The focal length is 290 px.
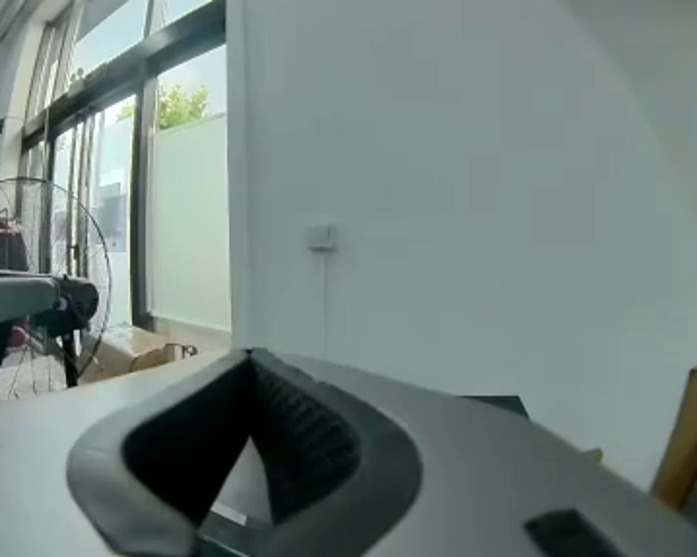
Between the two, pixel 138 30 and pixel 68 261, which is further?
pixel 68 261

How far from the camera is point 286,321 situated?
1.05 meters

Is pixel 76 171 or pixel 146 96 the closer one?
pixel 146 96

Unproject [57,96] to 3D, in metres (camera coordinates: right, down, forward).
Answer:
(-2.887, -1.776, 1.576)

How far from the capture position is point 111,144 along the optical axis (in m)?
1.52

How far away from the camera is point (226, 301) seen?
57.61 inches

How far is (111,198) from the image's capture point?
1.56 m

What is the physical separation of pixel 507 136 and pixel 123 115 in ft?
7.64

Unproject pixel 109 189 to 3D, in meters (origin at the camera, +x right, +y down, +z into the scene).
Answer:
(-1.697, -0.587, 1.556)

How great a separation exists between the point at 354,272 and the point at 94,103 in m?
2.50

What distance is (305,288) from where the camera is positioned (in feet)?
3.34

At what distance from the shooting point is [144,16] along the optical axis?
4.197 ft

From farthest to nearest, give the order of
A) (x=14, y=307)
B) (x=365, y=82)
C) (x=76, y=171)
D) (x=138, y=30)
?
(x=76, y=171), (x=138, y=30), (x=365, y=82), (x=14, y=307)

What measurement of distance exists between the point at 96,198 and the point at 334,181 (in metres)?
1.98

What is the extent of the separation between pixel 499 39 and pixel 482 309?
844mm

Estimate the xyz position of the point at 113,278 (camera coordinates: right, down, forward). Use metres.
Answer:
(-1.615, 0.082, 1.631)

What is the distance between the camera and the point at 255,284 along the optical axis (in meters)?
1.05

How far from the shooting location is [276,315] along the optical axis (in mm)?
1053

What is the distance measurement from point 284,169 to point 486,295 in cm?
76.9

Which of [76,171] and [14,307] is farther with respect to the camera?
[76,171]

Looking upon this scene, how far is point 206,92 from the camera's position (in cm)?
132.7

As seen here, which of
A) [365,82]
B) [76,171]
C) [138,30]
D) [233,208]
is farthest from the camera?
[76,171]

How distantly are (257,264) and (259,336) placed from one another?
0.899 feet
